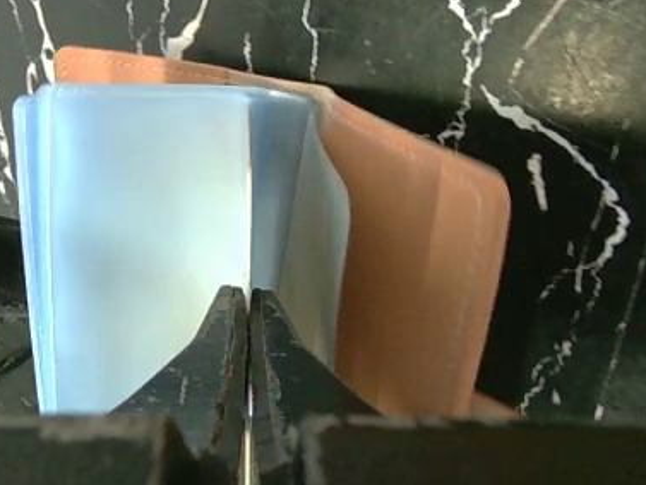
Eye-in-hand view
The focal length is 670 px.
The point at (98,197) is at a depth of 16.3 centimetres.
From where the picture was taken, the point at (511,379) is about 15.1 centimetres away.
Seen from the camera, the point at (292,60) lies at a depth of 16.8 centimetres.
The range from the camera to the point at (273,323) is 11.9 centimetres.
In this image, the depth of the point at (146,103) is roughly 15.7 centimetres.
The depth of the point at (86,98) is 15.6 centimetres.
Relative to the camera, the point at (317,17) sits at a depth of 16.0 centimetres.
